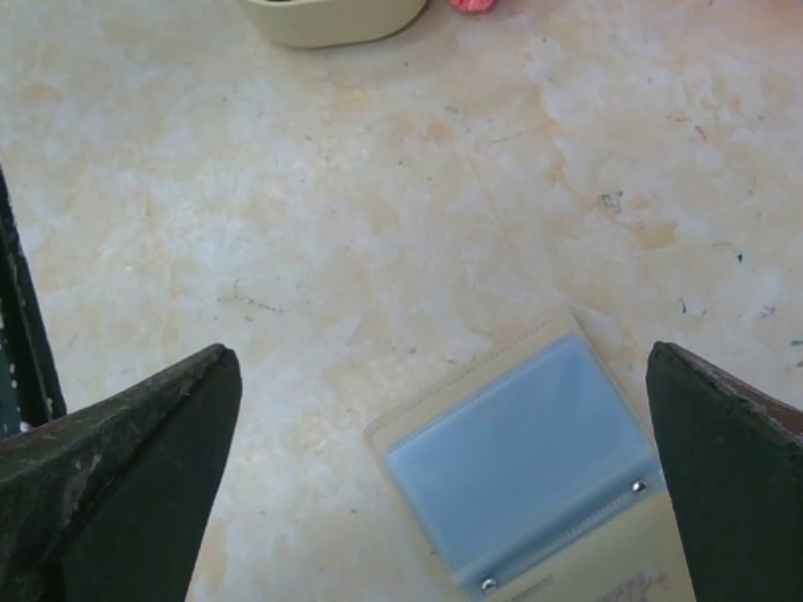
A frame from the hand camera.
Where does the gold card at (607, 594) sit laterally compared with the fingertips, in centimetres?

6 centimetres to the right

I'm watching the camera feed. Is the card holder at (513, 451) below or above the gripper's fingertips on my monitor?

below

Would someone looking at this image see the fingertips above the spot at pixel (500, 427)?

yes

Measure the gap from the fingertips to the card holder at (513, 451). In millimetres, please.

145 millimetres

